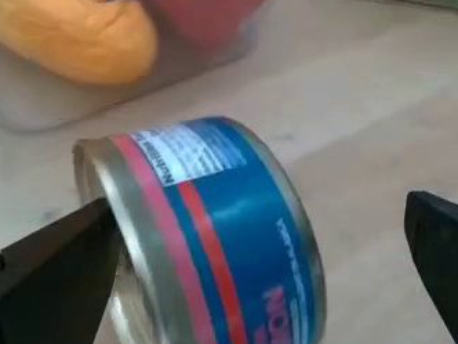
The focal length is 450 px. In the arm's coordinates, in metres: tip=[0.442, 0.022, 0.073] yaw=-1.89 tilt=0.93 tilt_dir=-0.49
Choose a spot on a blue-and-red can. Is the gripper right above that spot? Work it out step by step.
Blue-and-red can: pixel (200, 239)
Going straight down, the gripper lands at: (261, 208)
Offset right in the picture ≈ -0.016 m
Offset up in the picture ≈ -0.012 m
Picture right, in the arm's axes = (cos(yaw), sin(yaw)) = (cos(-1.89), sin(-1.89)) = (-0.314, -0.949)
Picture up, in the arm's axes = (-sin(yaw), cos(yaw)) = (0.949, -0.314)
Move = offset right · picture right + offset up · picture up = -0.016 · (-0.314, -0.949) + (-0.012) · (0.949, -0.314) = (-0.006, 0.019) m
Target = tip + move = (0.442, 0.022) + (-0.006, 0.019) = (0.436, 0.041) m
Distance to move = √((-0.006)² + 0.019²) = 0.01992 m
Lined up (within 0.02 m)? 0.01992 < 0.02, so yes
